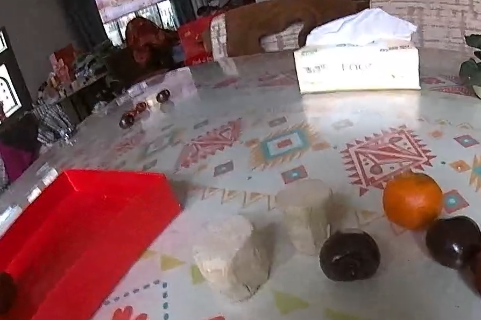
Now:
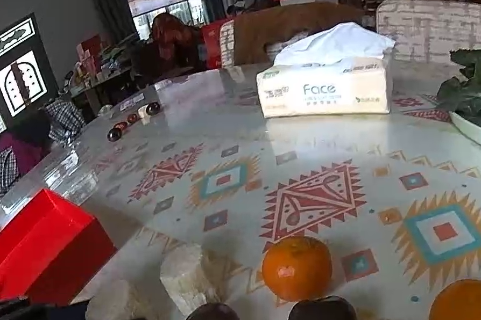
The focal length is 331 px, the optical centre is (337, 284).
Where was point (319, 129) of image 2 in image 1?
[361, 101]
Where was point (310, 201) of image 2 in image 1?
[385, 156]
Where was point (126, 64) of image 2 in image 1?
[101, 70]
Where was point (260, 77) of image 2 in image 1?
[297, 55]
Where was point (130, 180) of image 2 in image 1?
[168, 154]
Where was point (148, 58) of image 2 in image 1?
[123, 63]
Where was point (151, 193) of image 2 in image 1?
[201, 160]
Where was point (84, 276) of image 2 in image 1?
[149, 236]
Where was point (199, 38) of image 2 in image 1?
[174, 40]
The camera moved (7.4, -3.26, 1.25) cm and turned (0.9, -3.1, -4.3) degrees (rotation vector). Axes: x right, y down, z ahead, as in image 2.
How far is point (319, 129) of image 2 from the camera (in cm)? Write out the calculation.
In image 1: (361, 101)
Lens distortion: too large to triangulate
Depth ≈ 30.0 cm
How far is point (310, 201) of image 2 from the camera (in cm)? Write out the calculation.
In image 1: (385, 156)
Lens distortion: too large to triangulate
Depth ≈ 22.0 cm
